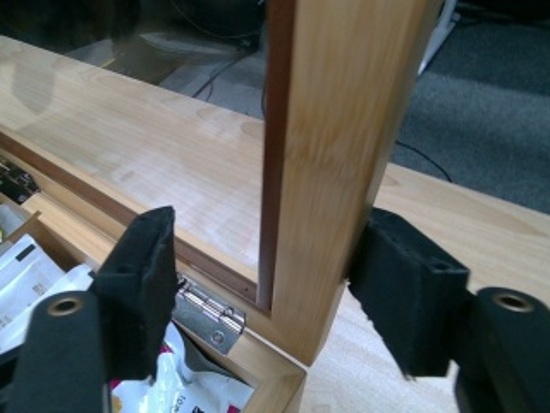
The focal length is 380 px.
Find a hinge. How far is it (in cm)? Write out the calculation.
Location: (205, 314)
Opposite edges: (192, 330), (214, 296)
Size in the image = sqrt((214 - 192)^2 + (330 - 296)^2) = 40 px
Actual size: about 1.6 cm
Distance from the camera = focal length * actual size / size in the image = 380 * 1.6 / 40 = 15.2 cm
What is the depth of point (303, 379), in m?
0.130
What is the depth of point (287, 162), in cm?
6.9
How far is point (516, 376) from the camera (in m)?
0.051
